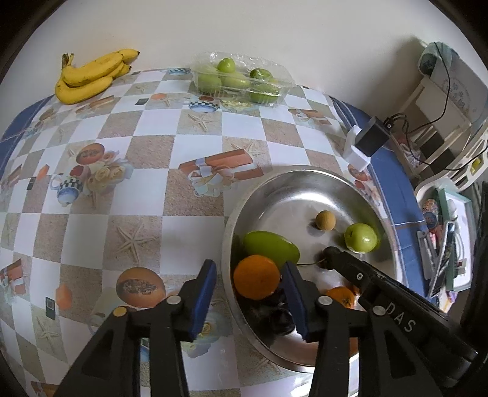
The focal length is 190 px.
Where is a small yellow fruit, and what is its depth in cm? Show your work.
Location: (324, 219)
Opposite edges: (325, 210), (325, 230)
Size in the image = 230 - 210 = 20 px
Real size ≈ 2.3 cm
Depth = focal length * real size / size in the image = 190 * 2.3 / 20 = 21.8 cm
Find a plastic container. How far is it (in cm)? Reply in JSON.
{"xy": [267, 91], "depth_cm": 27.5}
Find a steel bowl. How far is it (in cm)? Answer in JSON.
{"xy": [285, 200], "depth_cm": 22.4}
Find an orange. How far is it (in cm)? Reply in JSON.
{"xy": [256, 274], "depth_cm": 14.8}
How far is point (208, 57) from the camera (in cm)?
28.2
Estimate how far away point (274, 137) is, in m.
0.277
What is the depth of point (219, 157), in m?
0.234
